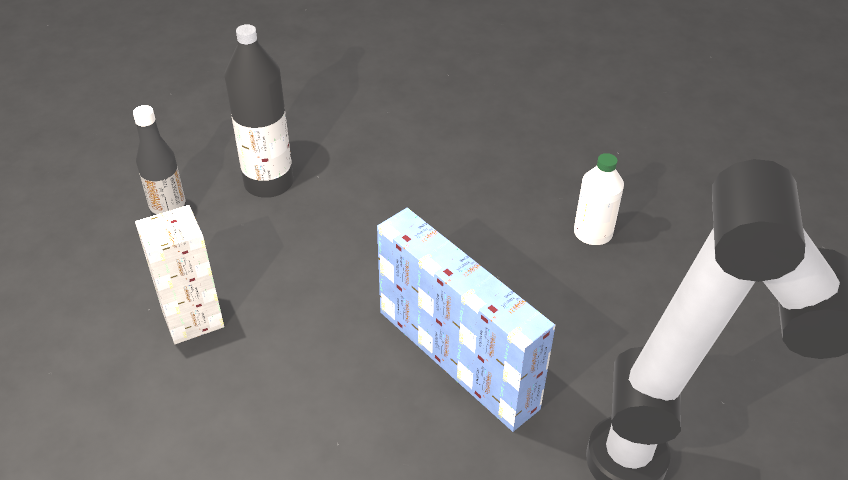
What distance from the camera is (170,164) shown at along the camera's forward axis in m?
1.458

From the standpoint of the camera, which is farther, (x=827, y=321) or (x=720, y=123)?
(x=720, y=123)

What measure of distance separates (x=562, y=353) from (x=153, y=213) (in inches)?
27.63

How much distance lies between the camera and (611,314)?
1430 mm

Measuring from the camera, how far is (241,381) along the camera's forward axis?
133.6cm

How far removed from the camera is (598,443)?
4.034ft

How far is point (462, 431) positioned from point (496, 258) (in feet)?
1.099

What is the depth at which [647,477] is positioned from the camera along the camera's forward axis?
1195 mm

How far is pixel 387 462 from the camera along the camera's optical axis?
1246 mm

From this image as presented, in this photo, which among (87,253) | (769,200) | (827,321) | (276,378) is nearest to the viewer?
(769,200)

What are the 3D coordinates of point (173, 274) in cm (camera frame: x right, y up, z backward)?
(-34.9, -4.8, -128.5)

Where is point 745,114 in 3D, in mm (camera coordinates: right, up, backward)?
(620, 242, -1780)

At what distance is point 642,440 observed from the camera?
3.714 feet

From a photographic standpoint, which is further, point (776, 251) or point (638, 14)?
point (638, 14)

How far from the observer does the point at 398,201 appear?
5.256ft

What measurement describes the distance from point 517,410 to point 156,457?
492 mm

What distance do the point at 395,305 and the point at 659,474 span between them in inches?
17.36
